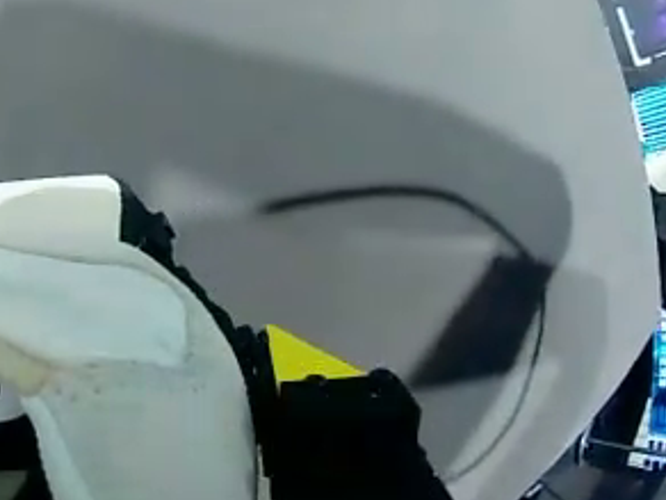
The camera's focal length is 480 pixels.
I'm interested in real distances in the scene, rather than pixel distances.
Let me check the distance from the spot at pixel (486,421) to the spot at pixel (610,83).
Answer:
About 45.5 centimeters.
Answer this for the image: the spot at pixel (293,140) closer to the camera than the spot at pixel (158,51)? Return a boolean.
Answer:
False
What's the z-distance of the spot at pixel (610,380) from the camera?
Answer:
About 53.1 centimeters.
distance camera the spot at pixel (379,131)
Answer:
About 32.7 centimeters.
Which is the far one, the spot at pixel (486,421) or the spot at pixel (17,35)?
Answer:
The spot at pixel (486,421).
From where this photo was taken, how far away is the spot at pixel (610,83)?
Answer:
About 54.9 centimeters.
